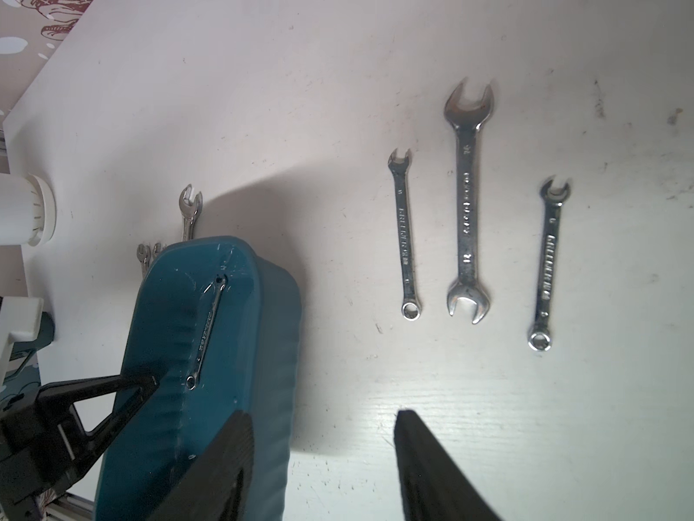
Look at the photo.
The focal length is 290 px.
Question: Which has more distance from the camera: point (x=161, y=341) or point (x=455, y=218)? Tell me briefly.
Answer: Looks like point (x=161, y=341).

Question: Which has more distance from the camera: point (x=375, y=269) or point (x=395, y=431)? Tell me briefly.
Answer: Looks like point (x=375, y=269).

Question: Which has more distance from the camera: point (x=276, y=427) or point (x=355, y=321)? Tell me briefly.
Answer: Looks like point (x=355, y=321).

Question: the depth at point (x=34, y=325)? Round it. Answer in a sentence.
Answer: I'd estimate 0.21 m.

